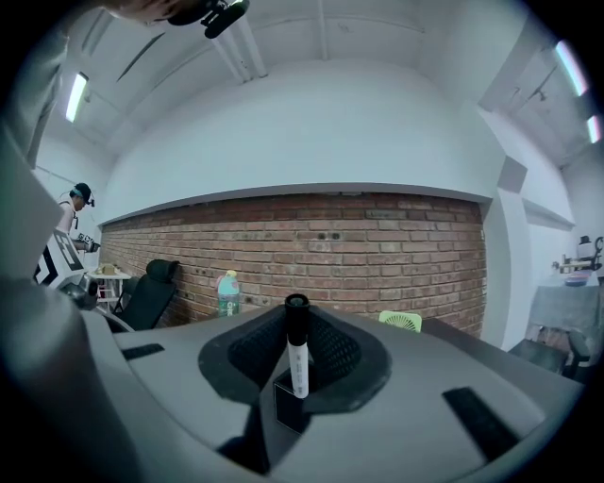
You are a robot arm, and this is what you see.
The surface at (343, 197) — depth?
The surface at (343, 197) sits about 73.6 centimeters away.

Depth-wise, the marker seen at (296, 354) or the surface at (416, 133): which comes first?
The marker seen at (296, 354) is nearer the lens.

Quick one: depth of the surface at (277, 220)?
Depth: 77.6 centimeters.

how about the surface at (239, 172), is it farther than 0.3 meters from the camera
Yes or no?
yes

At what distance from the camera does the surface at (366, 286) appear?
Depth: 64.2 centimeters.

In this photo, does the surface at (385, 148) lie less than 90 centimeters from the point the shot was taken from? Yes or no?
yes

